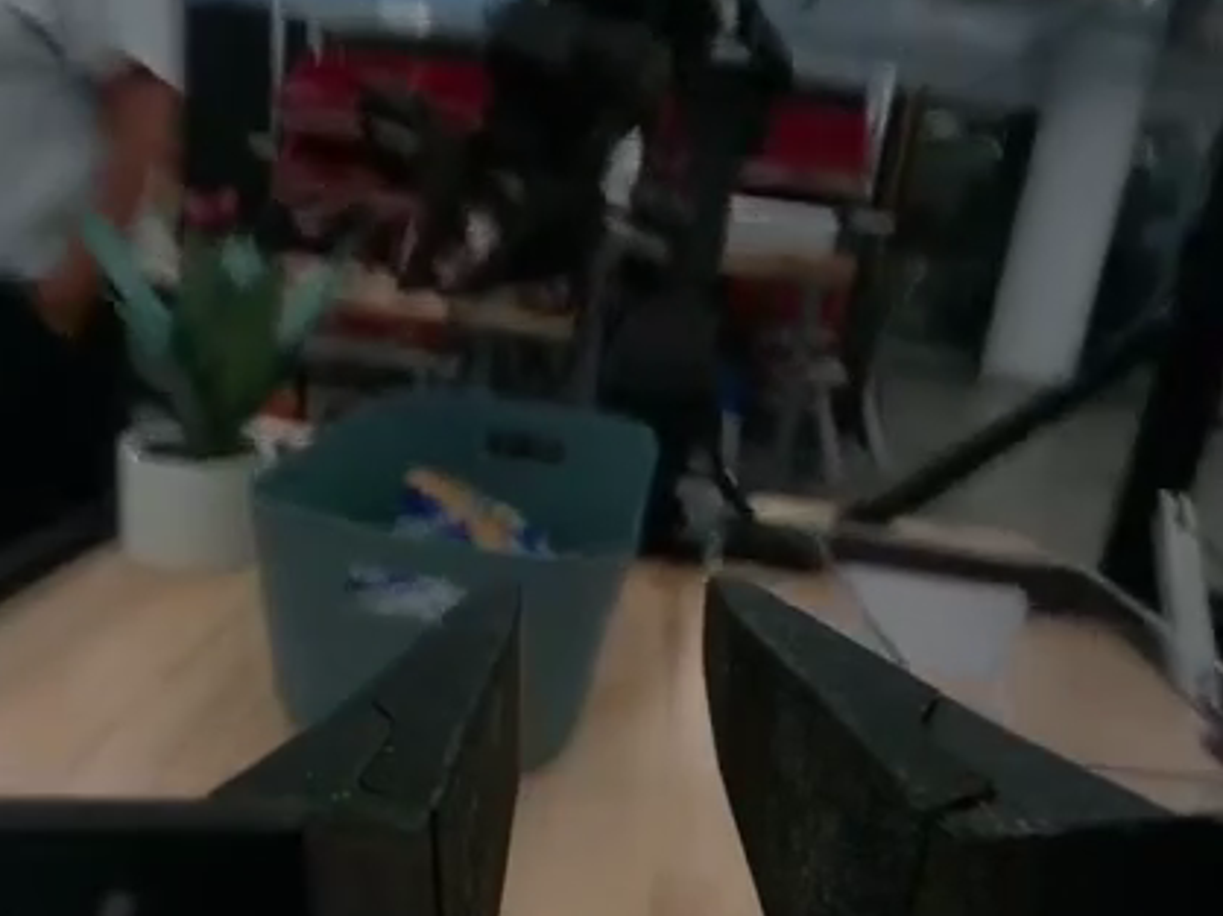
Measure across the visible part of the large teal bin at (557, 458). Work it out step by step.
True size ≈ 16.6 cm
Opposite edges: (256, 530), (615, 600)
Size in pixels = √((615 - 256)² + (600 - 530)²) = 366 px
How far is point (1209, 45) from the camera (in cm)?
411.8
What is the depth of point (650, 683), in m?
0.551
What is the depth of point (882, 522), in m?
0.704
